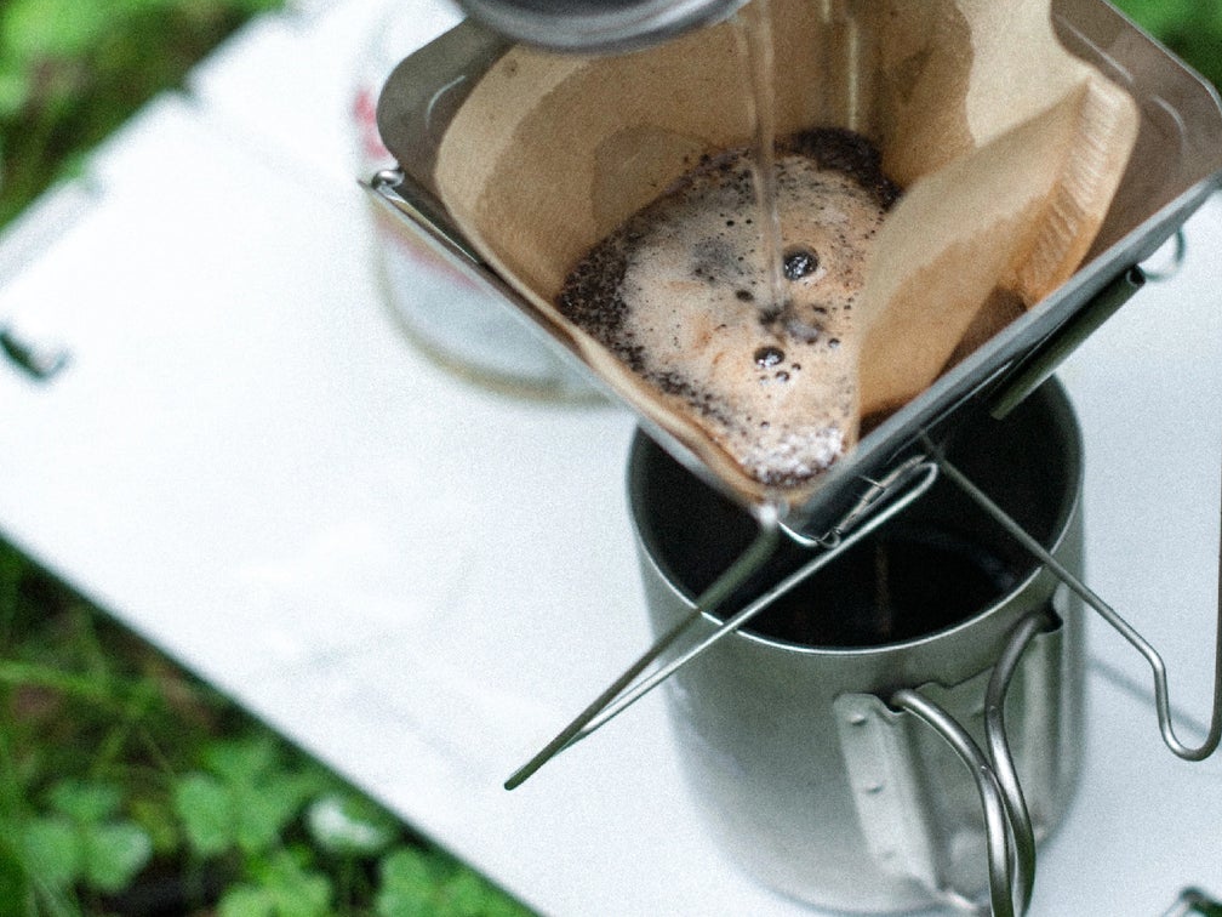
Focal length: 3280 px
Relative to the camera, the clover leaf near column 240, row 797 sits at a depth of 64.0 centimetres.
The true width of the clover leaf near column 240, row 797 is 2.7 centimetres.
